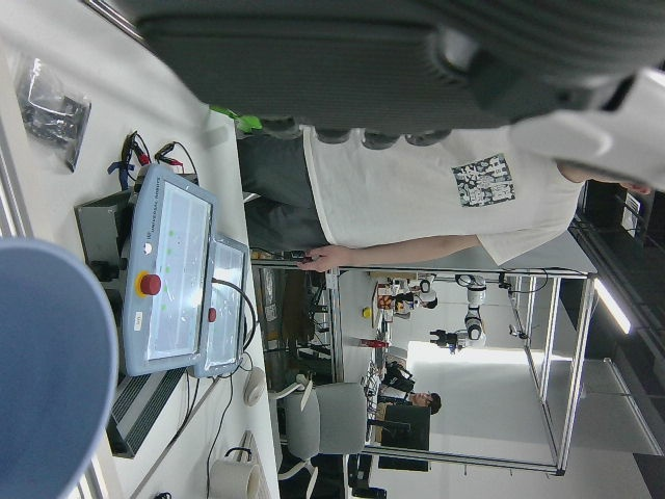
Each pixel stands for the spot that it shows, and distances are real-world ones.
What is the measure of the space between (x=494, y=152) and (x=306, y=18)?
3.315ft

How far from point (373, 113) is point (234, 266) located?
0.909 meters

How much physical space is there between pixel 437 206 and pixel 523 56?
1.023 m

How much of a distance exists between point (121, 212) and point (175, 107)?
1.015ft

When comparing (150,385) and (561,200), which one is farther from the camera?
(561,200)

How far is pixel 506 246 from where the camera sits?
1135mm

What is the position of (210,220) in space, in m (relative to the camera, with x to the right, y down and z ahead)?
(-0.218, -0.047, 0.846)

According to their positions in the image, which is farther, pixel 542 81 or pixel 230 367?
pixel 230 367

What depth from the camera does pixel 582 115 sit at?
91 mm

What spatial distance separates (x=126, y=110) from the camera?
2.506 feet

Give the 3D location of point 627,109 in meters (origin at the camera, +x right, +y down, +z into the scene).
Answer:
(0.055, -0.026, 0.090)

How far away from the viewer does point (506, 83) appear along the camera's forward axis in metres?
0.085

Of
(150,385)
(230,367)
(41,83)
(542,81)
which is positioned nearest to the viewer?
(542,81)

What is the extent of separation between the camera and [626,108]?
0.091m

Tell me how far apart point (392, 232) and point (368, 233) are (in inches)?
2.24

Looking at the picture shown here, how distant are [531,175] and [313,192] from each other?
48.1cm

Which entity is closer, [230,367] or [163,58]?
[163,58]

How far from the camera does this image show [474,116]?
4.12 inches

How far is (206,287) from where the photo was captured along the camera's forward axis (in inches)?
32.86

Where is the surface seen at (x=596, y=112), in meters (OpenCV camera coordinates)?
(0.050, -0.026, 0.092)

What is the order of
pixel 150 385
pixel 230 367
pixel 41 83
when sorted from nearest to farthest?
pixel 41 83 < pixel 150 385 < pixel 230 367

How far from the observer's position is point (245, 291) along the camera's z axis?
1.096 meters

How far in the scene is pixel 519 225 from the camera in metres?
1.085
